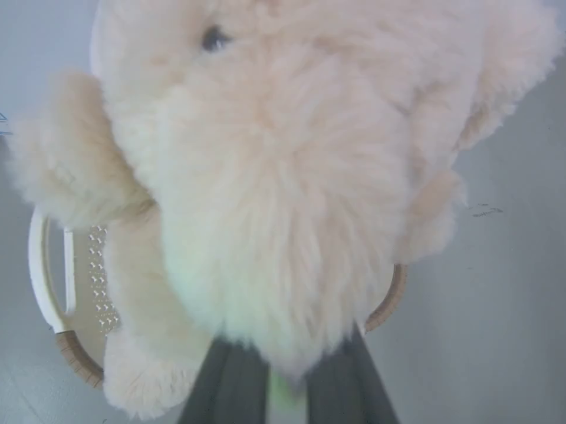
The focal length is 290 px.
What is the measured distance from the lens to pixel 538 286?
1.644ft

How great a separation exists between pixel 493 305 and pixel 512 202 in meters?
0.22

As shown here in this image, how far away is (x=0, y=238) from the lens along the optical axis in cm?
34.3

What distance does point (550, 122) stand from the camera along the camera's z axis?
0.64m

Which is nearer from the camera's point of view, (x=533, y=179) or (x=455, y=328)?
(x=455, y=328)

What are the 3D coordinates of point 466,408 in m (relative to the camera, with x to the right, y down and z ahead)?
(0.266, 0.289, 0.405)

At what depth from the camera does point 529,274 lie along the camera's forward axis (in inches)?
19.84

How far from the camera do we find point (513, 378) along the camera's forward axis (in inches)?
17.11

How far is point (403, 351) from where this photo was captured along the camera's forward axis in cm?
41.2

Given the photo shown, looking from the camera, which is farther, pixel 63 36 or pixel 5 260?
pixel 5 260

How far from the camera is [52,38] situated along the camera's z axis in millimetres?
224

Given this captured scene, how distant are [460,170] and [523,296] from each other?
25.1 centimetres

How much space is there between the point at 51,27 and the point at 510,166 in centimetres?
74.2

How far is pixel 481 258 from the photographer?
1.609 ft

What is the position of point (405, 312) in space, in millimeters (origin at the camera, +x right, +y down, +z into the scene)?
(182, 152, 429)

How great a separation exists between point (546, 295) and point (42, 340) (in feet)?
2.55

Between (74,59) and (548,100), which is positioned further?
(548,100)
